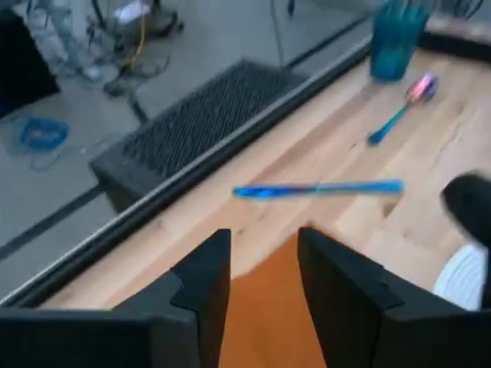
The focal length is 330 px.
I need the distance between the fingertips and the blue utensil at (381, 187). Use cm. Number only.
38.1

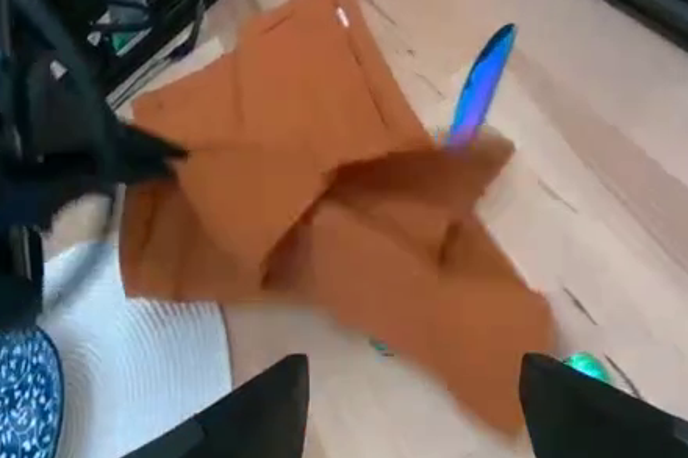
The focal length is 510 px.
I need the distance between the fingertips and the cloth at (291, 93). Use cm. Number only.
32.7

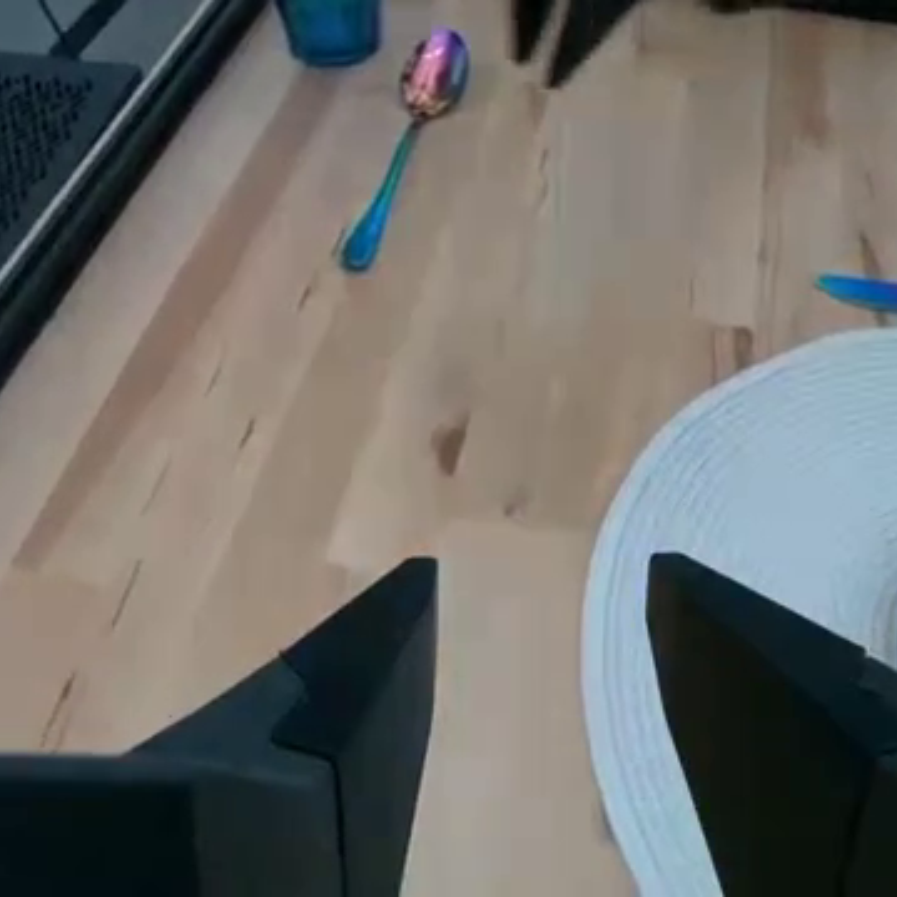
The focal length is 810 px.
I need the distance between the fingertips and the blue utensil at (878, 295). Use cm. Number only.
40.2

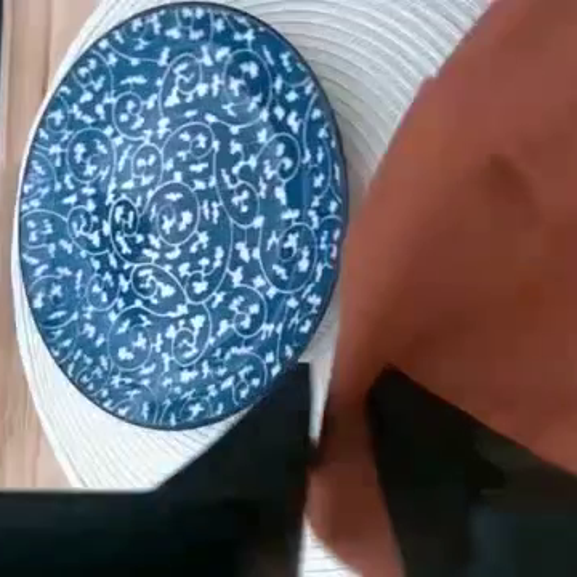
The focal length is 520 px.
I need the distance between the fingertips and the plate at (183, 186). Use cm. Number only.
18.5

